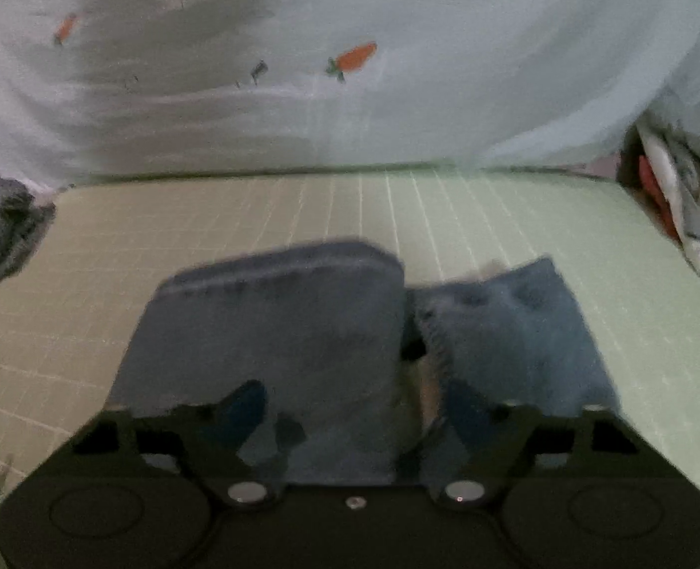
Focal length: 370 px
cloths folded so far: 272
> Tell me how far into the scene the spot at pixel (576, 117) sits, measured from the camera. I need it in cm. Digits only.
48.4
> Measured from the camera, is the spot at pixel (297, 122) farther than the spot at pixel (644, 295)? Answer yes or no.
yes
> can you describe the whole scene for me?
dark blue-grey fabric lies on a pale greenish surface with a grid of light lines, right in front of a black two-sided gripper. a whitish fabric with orange carrot prints hangs across the back. bits of other cloth poke in at the left and right edges.
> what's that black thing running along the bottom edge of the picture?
the robot's gripper
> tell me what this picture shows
a black gripper is over some dark blue-grey cloth lying on a pale checked surface, with a light printed fabric behind it.
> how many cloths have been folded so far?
272 cloths
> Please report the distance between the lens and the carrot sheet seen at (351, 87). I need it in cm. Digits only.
44.0
